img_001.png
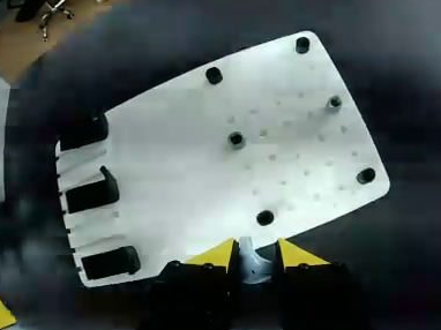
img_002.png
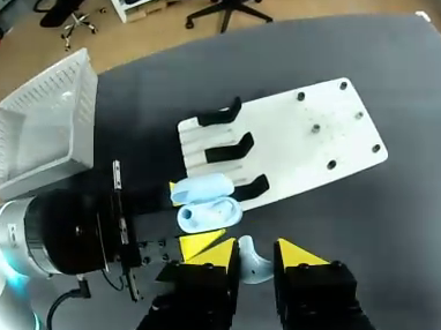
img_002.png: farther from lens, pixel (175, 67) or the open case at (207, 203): pixel (175, 67)
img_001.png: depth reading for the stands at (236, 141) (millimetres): 180
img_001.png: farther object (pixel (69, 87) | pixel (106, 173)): pixel (69, 87)
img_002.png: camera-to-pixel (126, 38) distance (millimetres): 1611
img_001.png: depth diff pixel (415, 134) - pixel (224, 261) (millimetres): 66
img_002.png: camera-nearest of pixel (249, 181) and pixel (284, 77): pixel (249, 181)
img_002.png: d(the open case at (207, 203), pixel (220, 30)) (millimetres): 1478
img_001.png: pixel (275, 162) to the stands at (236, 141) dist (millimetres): 32
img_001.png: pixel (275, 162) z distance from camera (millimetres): 179
